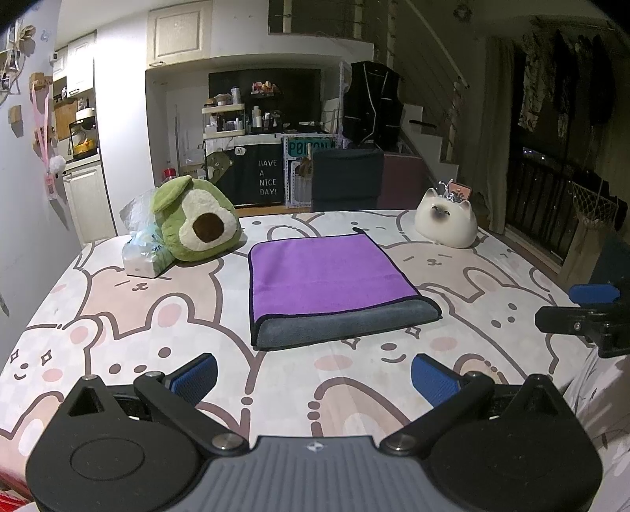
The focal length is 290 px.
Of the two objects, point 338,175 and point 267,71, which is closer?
point 338,175

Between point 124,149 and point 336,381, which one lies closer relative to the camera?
point 336,381

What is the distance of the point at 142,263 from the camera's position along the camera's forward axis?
523 mm

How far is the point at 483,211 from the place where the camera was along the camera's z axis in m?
2.74

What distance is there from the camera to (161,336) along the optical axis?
408 millimetres

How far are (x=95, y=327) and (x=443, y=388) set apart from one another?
530 mm

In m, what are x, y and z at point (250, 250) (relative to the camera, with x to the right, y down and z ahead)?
(-0.140, -0.081, 0.637)

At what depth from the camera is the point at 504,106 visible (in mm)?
2147

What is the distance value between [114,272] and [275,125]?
1.90m

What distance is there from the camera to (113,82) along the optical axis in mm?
1363

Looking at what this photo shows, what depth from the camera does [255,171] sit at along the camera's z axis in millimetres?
2154

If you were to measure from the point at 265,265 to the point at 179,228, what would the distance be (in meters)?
0.19

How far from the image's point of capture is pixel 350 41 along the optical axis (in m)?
1.58

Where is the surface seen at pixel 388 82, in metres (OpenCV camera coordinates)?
(0.572, -1.562, 1.785)

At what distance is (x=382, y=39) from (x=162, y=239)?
2.28m

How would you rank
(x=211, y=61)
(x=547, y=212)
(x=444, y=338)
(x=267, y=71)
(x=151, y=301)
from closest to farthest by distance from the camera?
(x=444, y=338) < (x=151, y=301) < (x=211, y=61) < (x=267, y=71) < (x=547, y=212)

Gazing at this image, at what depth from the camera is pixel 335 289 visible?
514 millimetres

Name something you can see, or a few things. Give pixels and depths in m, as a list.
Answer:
- plastic bag (144, 252): 0.514 m
- purple towel (326, 275): 0.550 m
- white cat-shaped ornament (447, 222): 0.660 m
- green avocado plush (196, 224): 0.559 m
- bunny-print table (117, 315): 0.440 m
- dark chair (347, 177): 1.400 m
